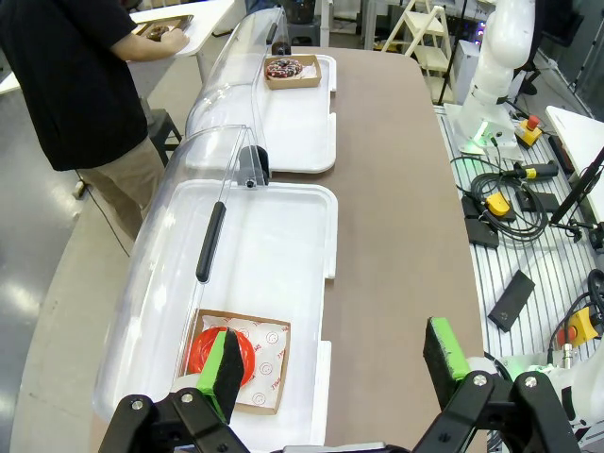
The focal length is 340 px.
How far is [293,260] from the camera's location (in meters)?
0.551

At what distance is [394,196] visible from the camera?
63.0cm

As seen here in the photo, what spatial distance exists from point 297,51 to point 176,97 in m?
1.592

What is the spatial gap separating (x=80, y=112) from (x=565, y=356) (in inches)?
47.60

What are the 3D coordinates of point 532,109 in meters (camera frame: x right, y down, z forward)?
(1.949, -1.029, 2.293)

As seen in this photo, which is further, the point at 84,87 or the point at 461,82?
the point at 461,82

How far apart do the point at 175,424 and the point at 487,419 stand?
0.097 metres

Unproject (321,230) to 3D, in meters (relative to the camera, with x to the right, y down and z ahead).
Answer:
(0.034, -0.001, 0.581)

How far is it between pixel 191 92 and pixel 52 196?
3.923ft

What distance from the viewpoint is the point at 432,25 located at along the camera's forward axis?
5.269ft

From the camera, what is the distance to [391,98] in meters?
0.806

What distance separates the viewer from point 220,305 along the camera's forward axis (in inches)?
20.01

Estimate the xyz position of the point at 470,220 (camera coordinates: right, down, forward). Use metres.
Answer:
(0.409, -0.026, 0.760)

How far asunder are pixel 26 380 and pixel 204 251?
1672 millimetres

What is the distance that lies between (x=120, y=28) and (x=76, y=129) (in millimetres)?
273

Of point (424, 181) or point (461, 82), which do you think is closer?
point (424, 181)

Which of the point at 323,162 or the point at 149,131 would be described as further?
the point at 149,131

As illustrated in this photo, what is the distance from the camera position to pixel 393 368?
459 millimetres

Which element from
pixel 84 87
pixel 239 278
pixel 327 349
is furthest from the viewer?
pixel 84 87

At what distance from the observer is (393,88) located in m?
0.831

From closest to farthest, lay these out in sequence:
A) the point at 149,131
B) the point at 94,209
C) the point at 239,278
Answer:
the point at 239,278 → the point at 149,131 → the point at 94,209

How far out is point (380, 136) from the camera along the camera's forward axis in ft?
2.368

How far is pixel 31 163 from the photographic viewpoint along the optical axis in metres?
1.945
